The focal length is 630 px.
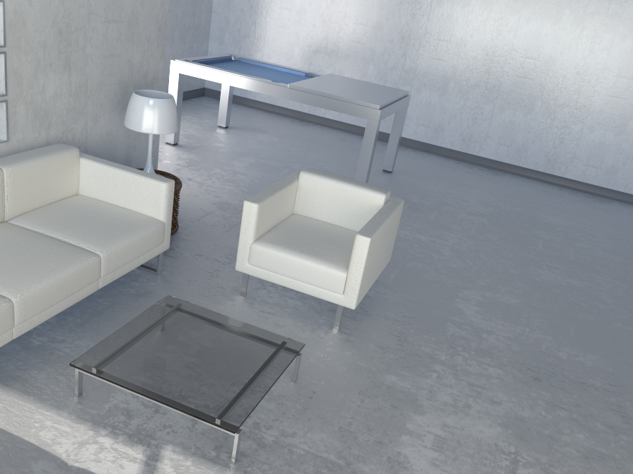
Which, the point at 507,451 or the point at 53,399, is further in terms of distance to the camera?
the point at 507,451

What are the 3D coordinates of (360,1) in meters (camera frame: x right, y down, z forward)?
(0.52, -2.81, 7.52)

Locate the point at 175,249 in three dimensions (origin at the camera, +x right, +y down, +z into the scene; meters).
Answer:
(-0.93, 0.08, 4.12)

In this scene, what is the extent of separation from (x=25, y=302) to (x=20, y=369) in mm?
326

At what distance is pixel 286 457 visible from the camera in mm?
2545

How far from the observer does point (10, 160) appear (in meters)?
3.27

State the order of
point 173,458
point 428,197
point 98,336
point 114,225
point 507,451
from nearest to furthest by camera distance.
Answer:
point 173,458
point 507,451
point 98,336
point 114,225
point 428,197

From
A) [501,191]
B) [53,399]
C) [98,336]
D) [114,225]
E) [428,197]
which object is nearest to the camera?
[53,399]

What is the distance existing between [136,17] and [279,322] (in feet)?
7.49

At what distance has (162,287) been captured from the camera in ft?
11.9

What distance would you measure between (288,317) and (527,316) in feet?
5.32

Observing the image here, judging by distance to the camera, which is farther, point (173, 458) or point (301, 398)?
point (301, 398)

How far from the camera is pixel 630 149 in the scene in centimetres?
700

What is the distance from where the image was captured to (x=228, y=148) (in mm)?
6486

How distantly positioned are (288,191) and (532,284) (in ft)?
6.59

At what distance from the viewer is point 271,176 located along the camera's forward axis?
19.3 ft

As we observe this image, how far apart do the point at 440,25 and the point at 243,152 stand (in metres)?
2.81

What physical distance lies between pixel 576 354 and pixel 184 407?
2.46m

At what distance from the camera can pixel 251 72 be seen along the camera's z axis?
6.27 m

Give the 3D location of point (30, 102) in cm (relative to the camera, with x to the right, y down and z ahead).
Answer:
(-161, -76, 351)

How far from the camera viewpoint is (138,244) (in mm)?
3396

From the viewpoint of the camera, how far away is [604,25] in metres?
6.72

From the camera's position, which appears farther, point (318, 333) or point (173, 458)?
point (318, 333)
